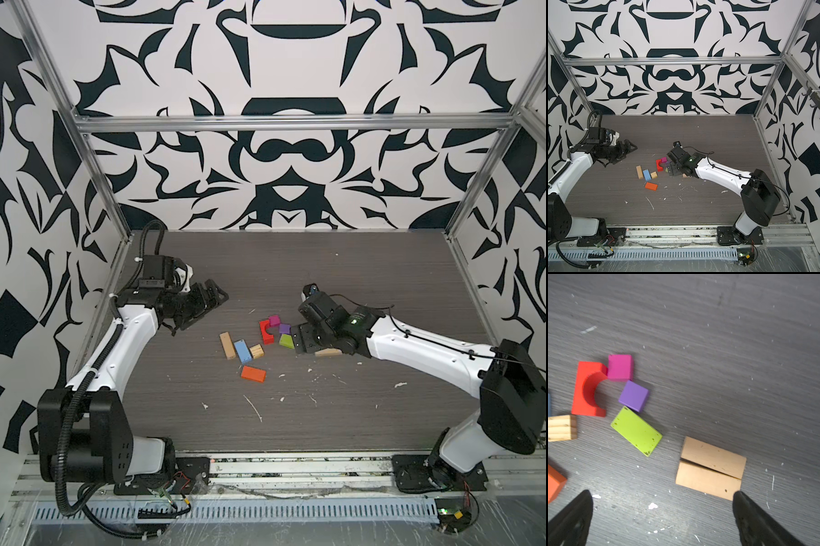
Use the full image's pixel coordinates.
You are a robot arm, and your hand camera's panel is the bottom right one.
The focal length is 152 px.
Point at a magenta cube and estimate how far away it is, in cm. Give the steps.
Pixel: (620, 367)
Edge pixels: (619, 380), (620, 354)
Apparent size = √((620 − 619)² + (380 − 354)²) = 26 px
Physical size ≈ 3.2 cm
Distance = focal length × physical size / apparent size = 152 × 3.2 / 26 = 18.7 cm
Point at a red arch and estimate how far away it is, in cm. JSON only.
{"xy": [586, 389], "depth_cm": 18.7}
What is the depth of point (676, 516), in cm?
19.0
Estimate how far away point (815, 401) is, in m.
0.20
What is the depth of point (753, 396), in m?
0.20
